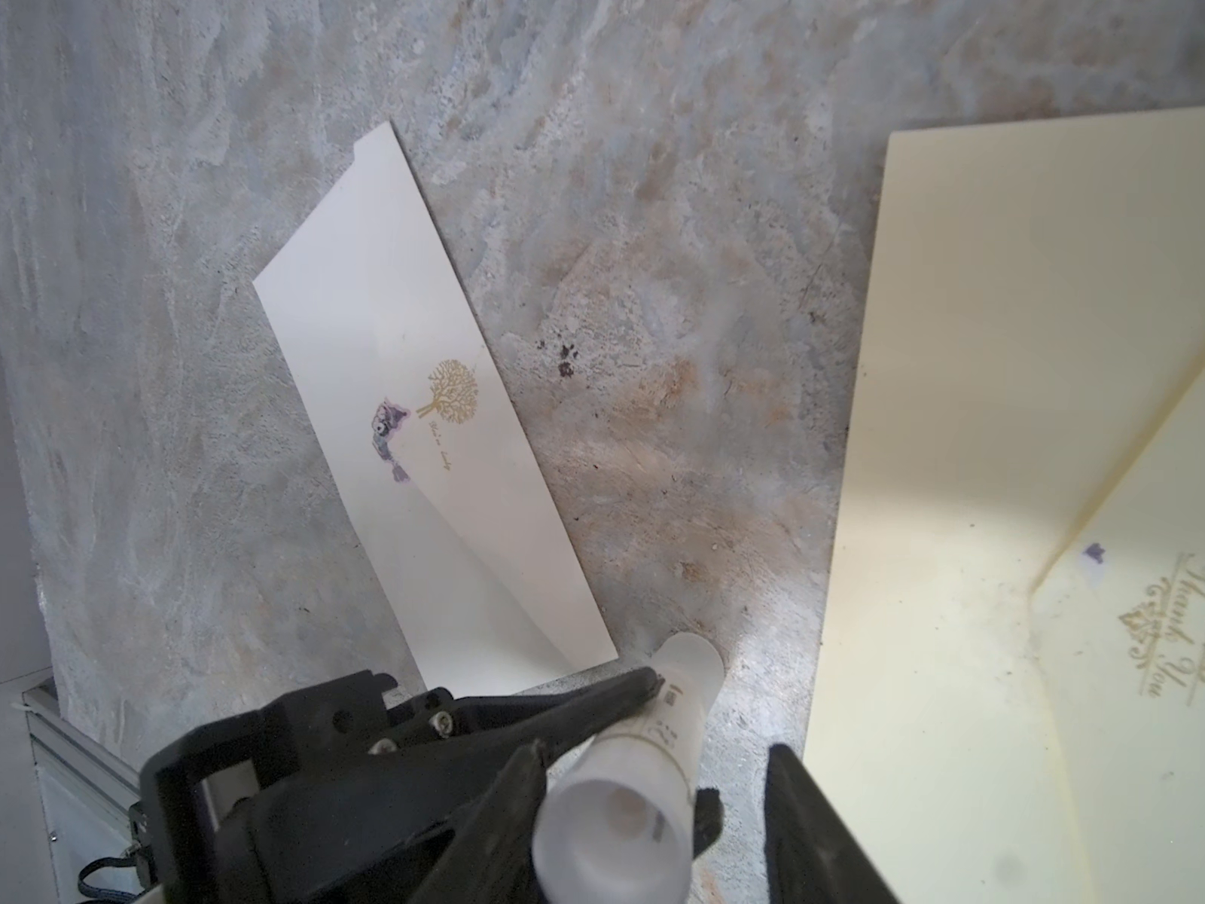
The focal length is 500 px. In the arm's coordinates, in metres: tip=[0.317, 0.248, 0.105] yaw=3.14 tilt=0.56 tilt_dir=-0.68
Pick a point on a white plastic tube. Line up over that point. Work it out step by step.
White plastic tube: at (634, 814)
Going straight down, the gripper lands at: (638, 777)
Gap right in the picture ≈ 0.005 m
Gap up in the picture ≈ 0.002 m
Picture right, in the arm's axes = (cos(yaw), sin(yaw)) = (cos(3.14), sin(3.14)) = (-1.000, 0.002)
Picture up, in the arm's axes = (-sin(yaw), cos(yaw)) = (-0.002, -1.000)
Move = gap right · picture right + gap up · picture up = 0.005 · (-1.000, 0.002) + 0.002 · (-0.002, -1.000) = (-0.005, -0.002) m
Target = tip + move = (0.317, 0.248) + (-0.005, -0.002) = (0.312, 0.246) m
Distance to move = √((-0.005)² + (-0.002)²) = 0.005 m
Lined up already (within 0.02 m)? 0.005 < 0.02, so yes
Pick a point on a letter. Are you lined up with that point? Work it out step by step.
Letter: at (431, 438)
Going straight down, the gripper lands at: (638, 777)
Gap right in the picture ≈ -0.139 m
Gap up in the picture ≈ 0.054 m
Picture right, in the arm's axes = (cos(yaw), sin(yaw)) = (cos(3.14), sin(3.14)) = (-1.000, 0.002)
Picture up, in the arm's axes = (-sin(yaw), cos(yaw)) = (-0.002, -1.000)
Move = gap right · picture right + gap up · picture up = -0.139 · (-1.000, 0.002) + 0.054 · (-0.002, -1.000) = (0.139, -0.054) m
Target = tip + move = (0.317, 0.248) + (0.139, -0.054) = (0.456, 0.194) m
Distance to move = √(0.139² + (-0.054)²) = 0.149 m
Lined up (within 0.02 m)? 0.149 ≥ 0.02, so no
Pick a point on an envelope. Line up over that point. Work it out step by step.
Envelope: at (1043, 430)
Going straight down, the gripper lands at: (638, 777)
Gap right in the picture ≈ 0.076 m
Gap up in the picture ≈ 0.058 m
Picture right, in the arm's axes = (cos(yaw), sin(yaw)) = (cos(3.14), sin(3.14)) = (-1.000, 0.002)
Picture up, in the arm's axes = (-sin(yaw), cos(yaw)) = (-0.002, -1.000)
Move = gap right · picture right + gap up · picture up = 0.076 · (-1.000, 0.002) + 0.058 · (-0.002, -1.000) = (-0.076, -0.058) m
Target = tip + move = (0.317, 0.248) + (-0.076, -0.058) = (0.241, 0.190) m
Distance to move = √((-0.076)² + (-0.058)²) = 0.096 m
Lined up already (within 0.02 m)? 0.096 ≥ 0.02, so no
